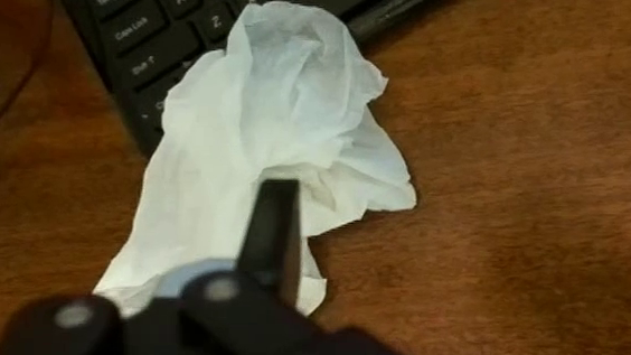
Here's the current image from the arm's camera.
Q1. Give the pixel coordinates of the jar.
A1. I can't answer that: there isn't a jar in the photo.

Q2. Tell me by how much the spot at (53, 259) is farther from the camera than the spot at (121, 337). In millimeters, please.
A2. 293 millimeters behind.

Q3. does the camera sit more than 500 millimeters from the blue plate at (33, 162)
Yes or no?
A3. There isn't a blue plate in this view.

